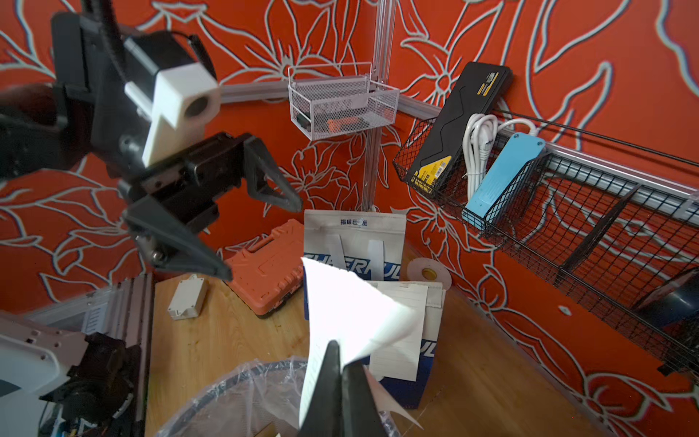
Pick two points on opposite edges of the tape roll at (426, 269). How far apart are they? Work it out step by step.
Physical size ≈ 12.2 cm
Opposite edges: (407, 266), (451, 277)
Apparent size = √((451 − 407)² + (277 − 266)²) = 45 px
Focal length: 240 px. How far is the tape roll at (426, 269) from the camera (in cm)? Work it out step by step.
Distance from the camera = focal length × physical size / apparent size = 240 × 12.2 / 45 = 65.1 cm
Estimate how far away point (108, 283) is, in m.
0.65
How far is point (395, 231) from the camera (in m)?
0.46
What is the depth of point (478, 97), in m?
0.45
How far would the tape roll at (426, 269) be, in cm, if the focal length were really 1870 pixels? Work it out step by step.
Distance from the camera = focal length × physical size / apparent size = 1870 × 12.2 / 45 = 507.0 cm
